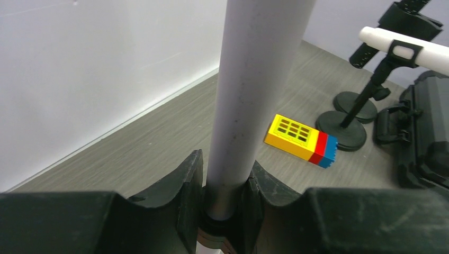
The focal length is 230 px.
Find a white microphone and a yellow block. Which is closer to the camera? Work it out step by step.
White microphone: at (378, 37), depth ≈ 38.5 cm
Yellow block: at (292, 137), depth ≈ 46.1 cm
Comparison: 38.5 < 46.1
Answer: white microphone
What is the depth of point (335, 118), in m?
0.542
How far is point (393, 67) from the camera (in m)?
0.389
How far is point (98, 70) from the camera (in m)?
0.385
